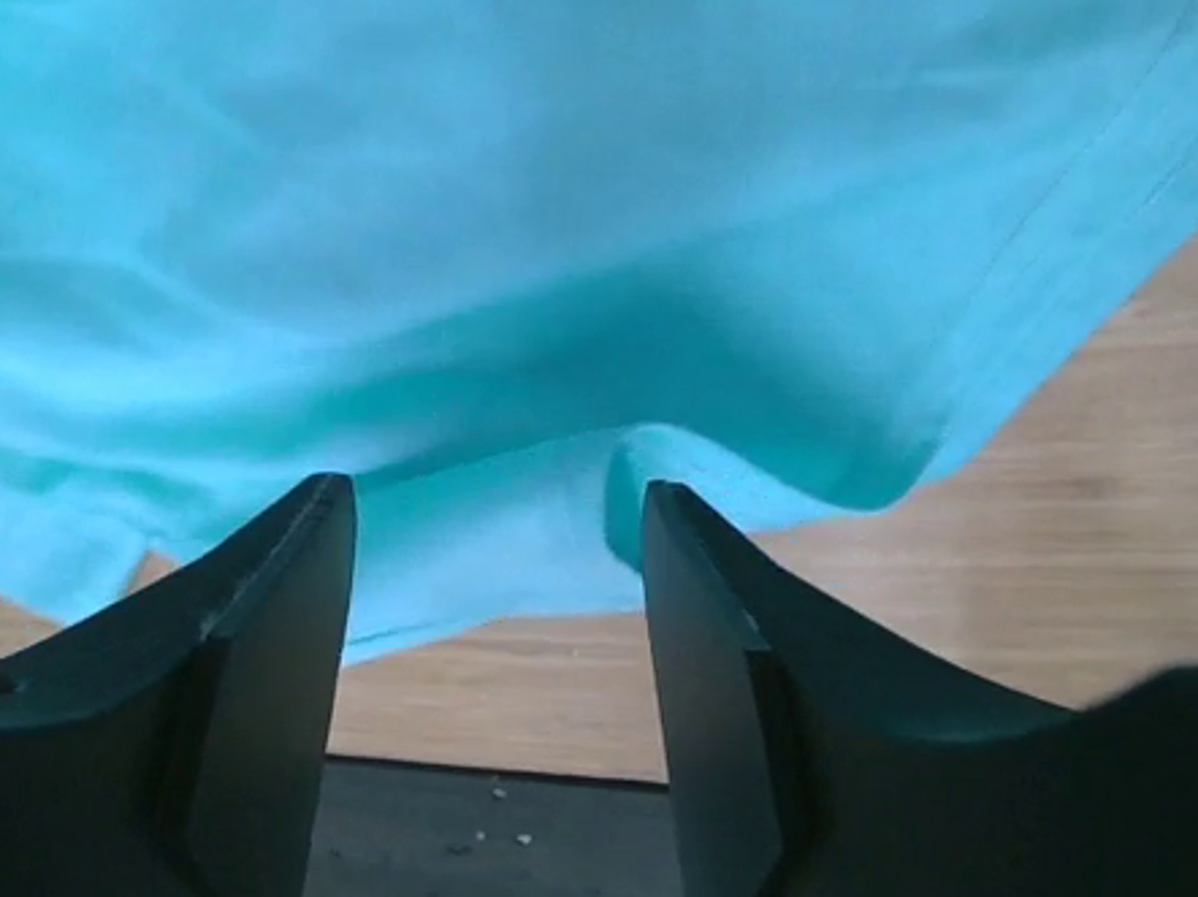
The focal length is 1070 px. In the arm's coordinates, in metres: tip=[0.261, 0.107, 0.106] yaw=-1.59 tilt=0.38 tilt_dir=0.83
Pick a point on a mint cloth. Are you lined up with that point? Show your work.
Mint cloth: at (453, 42)
Where the gripper would land: (623, 212)
Offset right in the image ≈ -0.037 m
Offset up in the image ≈ 0.030 m
Image right, in the arm's axes = (cos(yaw), sin(yaw)) = (cos(-1.59), sin(-1.59)) = (-0.019, -1.000)
Image up, in the arm's axes = (-sin(yaw), cos(yaw)) = (1.000, -0.019)
Move = offset right × image right + offset up × image up = -0.037 × (-0.019, -1.000) + 0.030 × (1.000, -0.019) = (0.031, 0.036) m
Goal = tip + move = (0.261, 0.107) + (0.031, 0.036) = (0.292, 0.143) m
Length of the move = √(0.031² + 0.036²) = 0.048 m
Lined up (within 0.02 m)? 0.048 ≥ 0.02, so no
